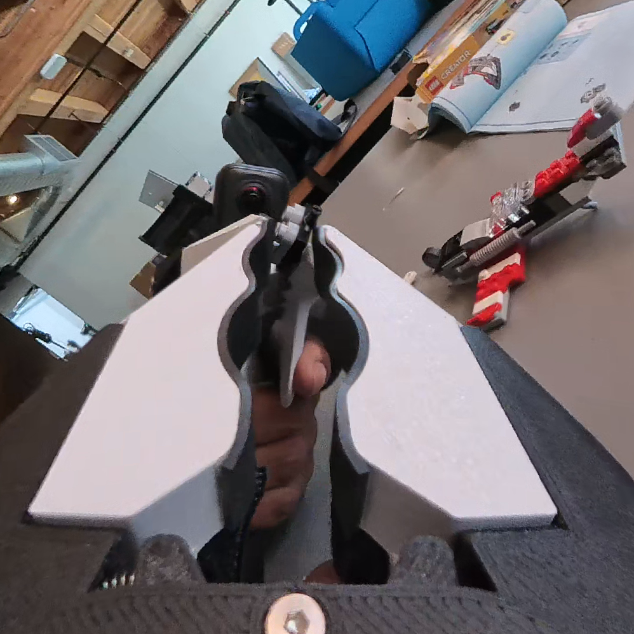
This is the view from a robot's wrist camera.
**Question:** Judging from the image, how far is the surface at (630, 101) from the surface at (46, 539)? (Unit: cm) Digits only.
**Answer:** 33.9

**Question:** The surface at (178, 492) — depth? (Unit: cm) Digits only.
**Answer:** 6.8

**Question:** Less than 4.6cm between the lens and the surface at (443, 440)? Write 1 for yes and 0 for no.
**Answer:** 0

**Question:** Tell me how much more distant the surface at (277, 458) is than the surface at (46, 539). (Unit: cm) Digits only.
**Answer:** 16.7

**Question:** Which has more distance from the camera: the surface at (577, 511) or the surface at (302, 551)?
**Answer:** surface at (302, 551)

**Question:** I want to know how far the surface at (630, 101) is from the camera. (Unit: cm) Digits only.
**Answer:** 28.6

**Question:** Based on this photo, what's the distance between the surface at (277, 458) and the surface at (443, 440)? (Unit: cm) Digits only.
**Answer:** 16.2

